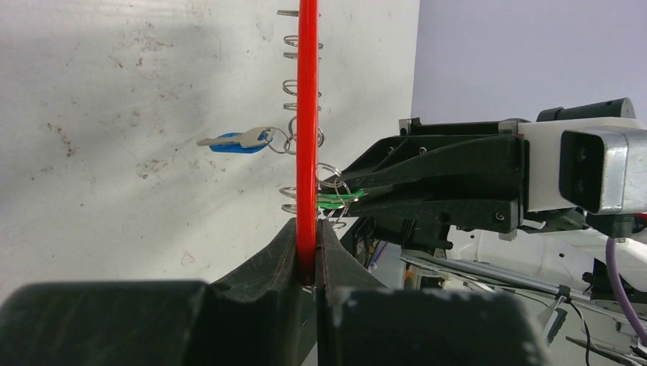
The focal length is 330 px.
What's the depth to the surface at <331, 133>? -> 0.425 metres, roughly.
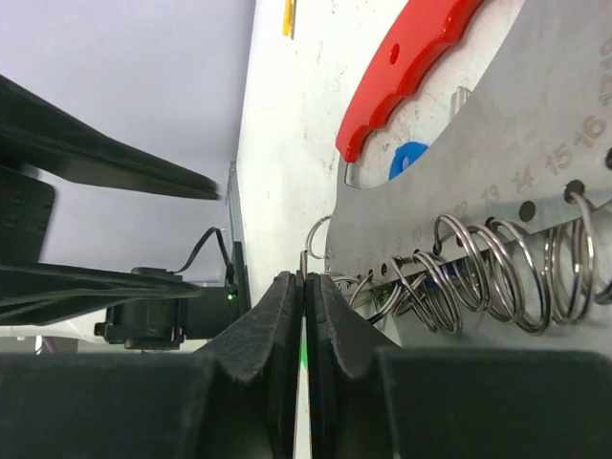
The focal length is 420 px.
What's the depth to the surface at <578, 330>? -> 0.075 metres, roughly.
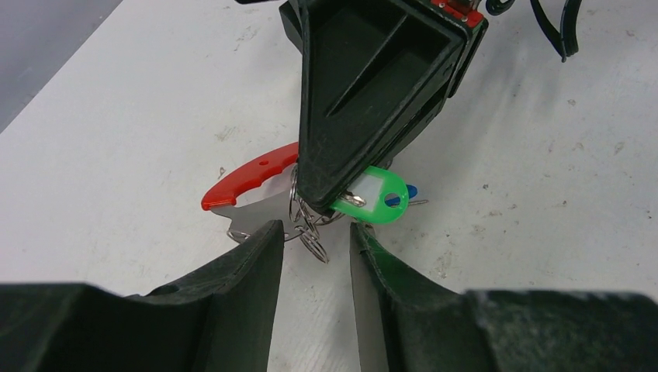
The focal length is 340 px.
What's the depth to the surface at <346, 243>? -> 0.245 metres, roughly.
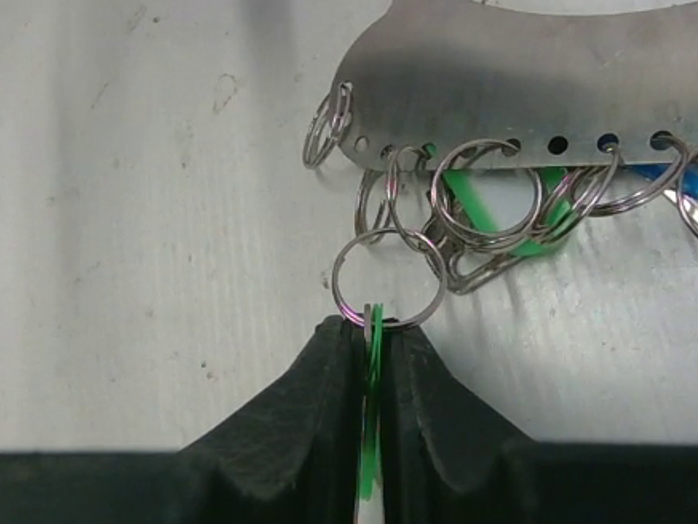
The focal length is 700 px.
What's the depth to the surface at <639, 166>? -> 0.132 metres, roughly.
